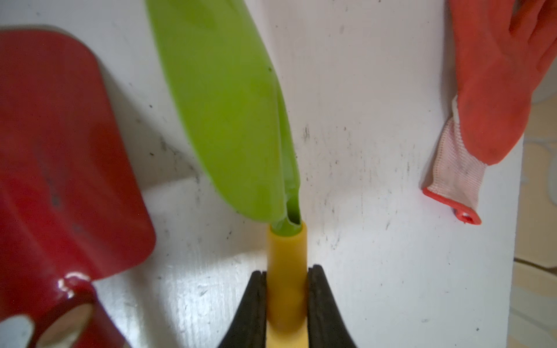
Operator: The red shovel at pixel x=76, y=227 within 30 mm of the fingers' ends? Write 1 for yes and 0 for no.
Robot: 0
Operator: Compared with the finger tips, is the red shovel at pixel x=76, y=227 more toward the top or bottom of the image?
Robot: top
